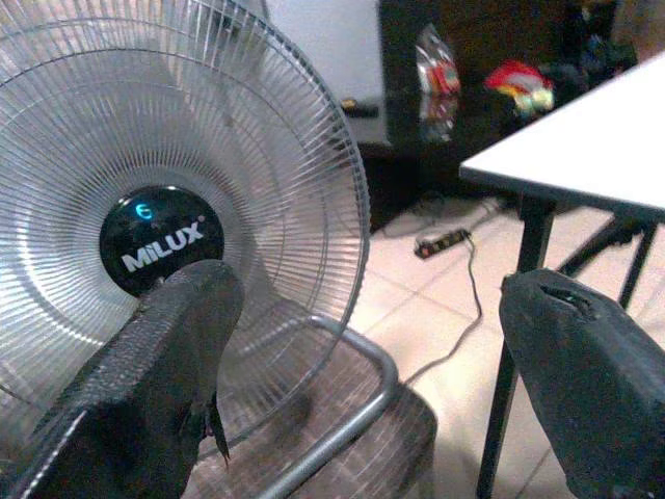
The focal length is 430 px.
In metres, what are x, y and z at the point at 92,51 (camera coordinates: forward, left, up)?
(0.247, 0.144, 0.117)

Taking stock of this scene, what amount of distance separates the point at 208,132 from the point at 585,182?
324 mm

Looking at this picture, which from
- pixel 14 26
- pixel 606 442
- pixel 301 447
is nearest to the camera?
pixel 606 442

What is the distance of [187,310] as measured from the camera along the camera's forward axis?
7.2cm

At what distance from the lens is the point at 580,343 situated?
7.1 centimetres

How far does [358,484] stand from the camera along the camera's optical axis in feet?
1.52

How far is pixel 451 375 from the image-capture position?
94.8 centimetres

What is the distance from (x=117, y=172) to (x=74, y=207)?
0.03 metres

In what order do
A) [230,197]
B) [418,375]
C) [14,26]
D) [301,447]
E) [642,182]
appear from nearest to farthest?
[14,26]
[230,197]
[642,182]
[301,447]
[418,375]

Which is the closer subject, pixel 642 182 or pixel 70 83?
pixel 70 83

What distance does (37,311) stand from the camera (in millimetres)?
225

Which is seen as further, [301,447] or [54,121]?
[301,447]

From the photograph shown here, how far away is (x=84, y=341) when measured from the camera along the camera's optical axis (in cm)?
23.2

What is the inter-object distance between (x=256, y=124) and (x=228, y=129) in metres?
0.02

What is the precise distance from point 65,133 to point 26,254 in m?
0.07

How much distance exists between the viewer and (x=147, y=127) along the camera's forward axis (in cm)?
23.0

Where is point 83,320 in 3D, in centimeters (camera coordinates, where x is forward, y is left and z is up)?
(23.2, 14.0, -3.9)

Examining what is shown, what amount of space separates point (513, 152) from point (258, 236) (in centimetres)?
31.8

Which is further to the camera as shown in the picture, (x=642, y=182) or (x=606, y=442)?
(x=642, y=182)

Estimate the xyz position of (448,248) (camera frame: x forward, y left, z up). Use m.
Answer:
(1.310, -0.340, 0.004)

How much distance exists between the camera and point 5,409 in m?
0.21

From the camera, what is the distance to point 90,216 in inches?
9.14

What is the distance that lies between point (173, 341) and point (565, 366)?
0.218 ft
